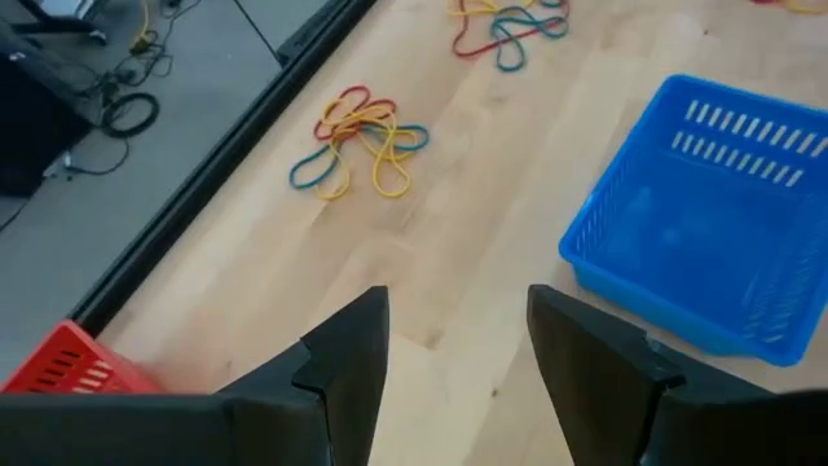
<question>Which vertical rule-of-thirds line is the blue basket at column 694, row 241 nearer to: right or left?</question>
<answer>right</answer>
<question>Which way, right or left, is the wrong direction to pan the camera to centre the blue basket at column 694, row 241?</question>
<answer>left</answer>
